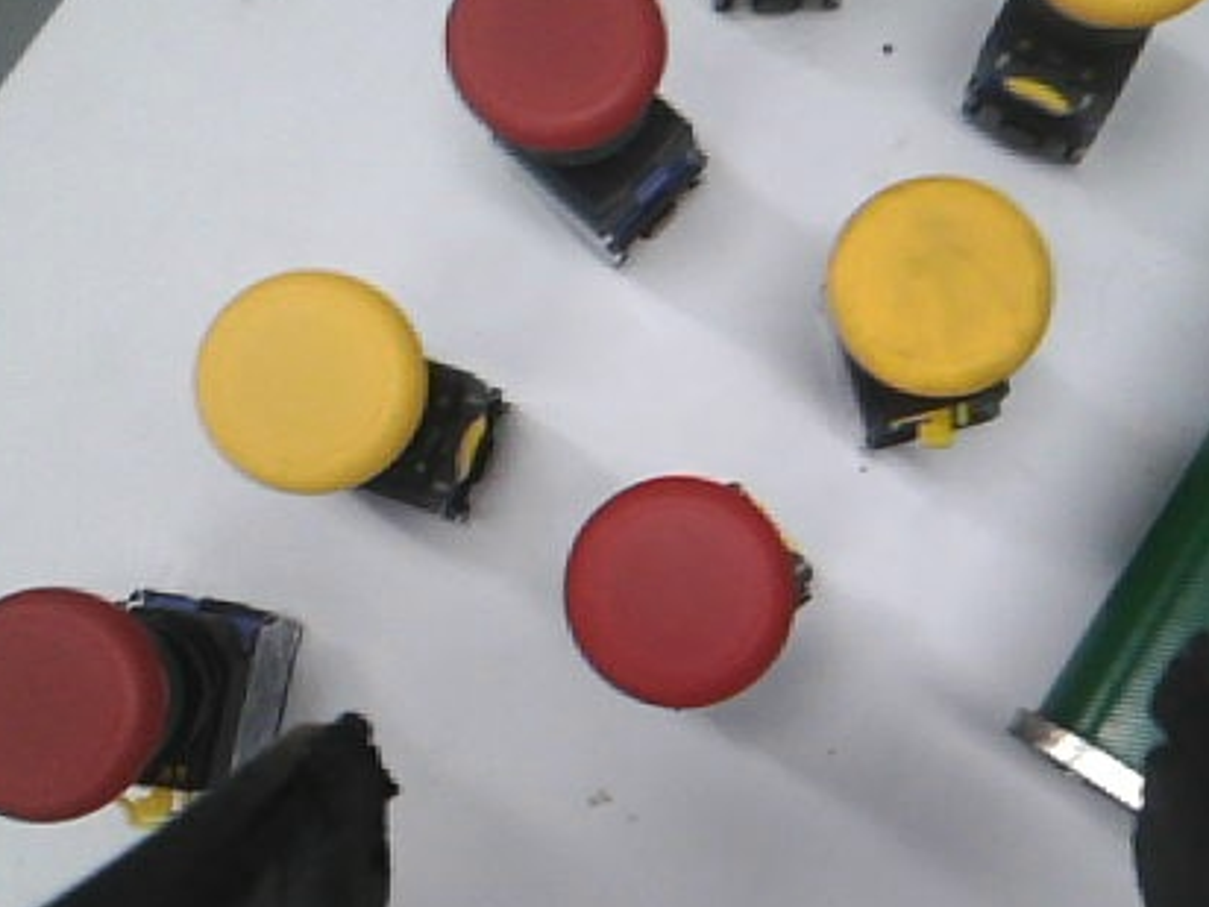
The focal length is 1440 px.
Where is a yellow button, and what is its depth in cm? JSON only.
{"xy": [309, 365], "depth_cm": 24.0}
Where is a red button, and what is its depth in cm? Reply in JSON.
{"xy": [48, 688], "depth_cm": 23.4}
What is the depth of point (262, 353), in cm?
24.1
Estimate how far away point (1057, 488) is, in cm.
31.1
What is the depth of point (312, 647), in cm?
31.0
